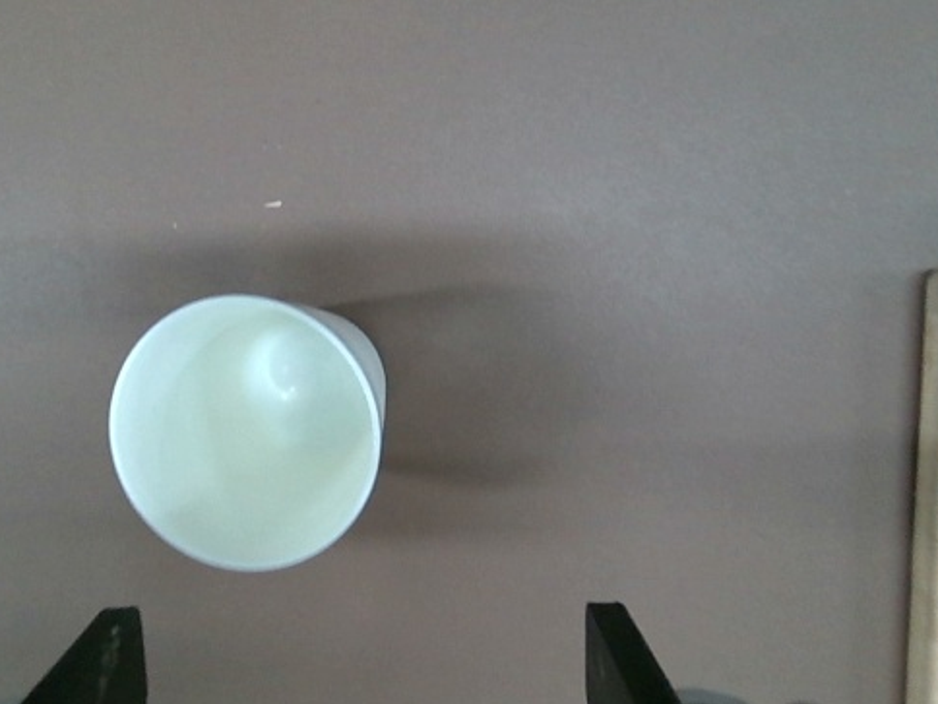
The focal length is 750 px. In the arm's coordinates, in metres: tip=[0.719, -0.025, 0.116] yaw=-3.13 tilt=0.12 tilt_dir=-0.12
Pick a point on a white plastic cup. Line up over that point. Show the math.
White plastic cup: pixel (247, 398)
Spot straight below the gripper: (420, 469)
Gap right in the image ≈ -0.064 m
Gap up in the image ≈ 0.028 m
Image right, in the arm's axes = (cos(yaw), sin(yaw)) = (cos(-3.13), sin(-3.13)) = (-1.000, -0.012)
Image up, in the arm's axes = (-sin(yaw), cos(yaw)) = (0.012, -1.000)
Move = gap right * image right + gap up * image up = -0.064 * (-1.000, -0.012) + 0.028 * (0.012, -1.000) = (0.064, -0.027) m
Target = tip + move = (0.719, -0.025) + (0.064, -0.027) = (0.783, -0.052) m
Distance to move = sqrt(0.064^2 + (-0.027)^2) = 0.069 m
Lined up already (within 0.02 m)? 0.069 >= 0.02, so no
